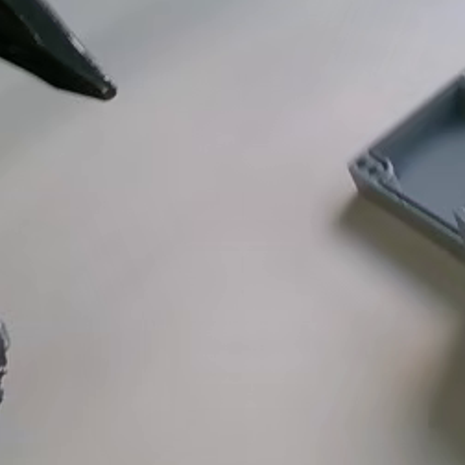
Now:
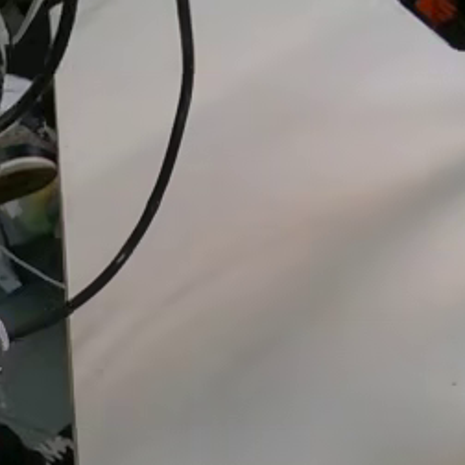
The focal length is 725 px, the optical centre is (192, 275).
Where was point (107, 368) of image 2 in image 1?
out of view
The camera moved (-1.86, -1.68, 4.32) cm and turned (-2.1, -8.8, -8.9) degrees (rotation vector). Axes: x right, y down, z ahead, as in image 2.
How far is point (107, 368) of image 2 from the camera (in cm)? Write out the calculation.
In image 1: out of view, so can't triangulate
Depth by eye ≈ 32.7 cm
